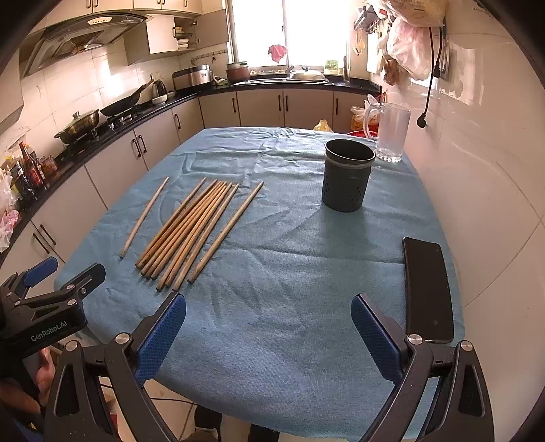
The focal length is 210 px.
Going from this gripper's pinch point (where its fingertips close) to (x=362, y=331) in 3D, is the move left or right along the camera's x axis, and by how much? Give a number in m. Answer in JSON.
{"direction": "right", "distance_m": 0.048}

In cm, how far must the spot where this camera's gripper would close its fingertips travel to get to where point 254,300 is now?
11.5

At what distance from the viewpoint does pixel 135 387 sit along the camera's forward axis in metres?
0.042

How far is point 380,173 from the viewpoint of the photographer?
415 mm

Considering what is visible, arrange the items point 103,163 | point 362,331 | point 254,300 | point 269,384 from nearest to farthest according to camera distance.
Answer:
point 362,331, point 269,384, point 254,300, point 103,163

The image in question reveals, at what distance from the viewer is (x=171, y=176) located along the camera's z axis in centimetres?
45.4

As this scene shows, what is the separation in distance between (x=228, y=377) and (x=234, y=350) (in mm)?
31

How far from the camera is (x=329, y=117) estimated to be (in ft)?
4.292

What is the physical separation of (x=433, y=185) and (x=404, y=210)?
33.7cm

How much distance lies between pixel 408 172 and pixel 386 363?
0.510 m

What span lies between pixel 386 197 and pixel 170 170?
1.661ft

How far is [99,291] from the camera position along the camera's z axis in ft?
0.780

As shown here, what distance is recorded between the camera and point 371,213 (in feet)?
1.076

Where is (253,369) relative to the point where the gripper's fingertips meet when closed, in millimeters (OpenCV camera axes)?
(-16, 99, 49)

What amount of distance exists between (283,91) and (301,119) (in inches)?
10.26

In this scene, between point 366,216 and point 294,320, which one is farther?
point 366,216

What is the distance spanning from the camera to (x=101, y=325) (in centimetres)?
20.0

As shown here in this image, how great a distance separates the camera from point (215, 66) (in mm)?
1571

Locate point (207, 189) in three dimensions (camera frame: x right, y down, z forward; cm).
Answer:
(-11.9, -9.1, 39.4)

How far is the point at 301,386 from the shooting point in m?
0.163

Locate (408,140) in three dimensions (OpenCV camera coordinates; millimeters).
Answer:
(605, -407, 684)

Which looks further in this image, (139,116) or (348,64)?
(348,64)

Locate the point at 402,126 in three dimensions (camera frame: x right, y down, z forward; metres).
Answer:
(0.331, -0.268, 0.385)

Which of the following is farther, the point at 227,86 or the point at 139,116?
the point at 227,86

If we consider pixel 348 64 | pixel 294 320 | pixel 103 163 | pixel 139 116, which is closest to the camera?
pixel 294 320

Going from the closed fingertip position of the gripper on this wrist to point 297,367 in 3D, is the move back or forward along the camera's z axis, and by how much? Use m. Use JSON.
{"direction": "forward", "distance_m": 0.049}

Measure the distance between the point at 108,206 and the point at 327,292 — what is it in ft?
3.857
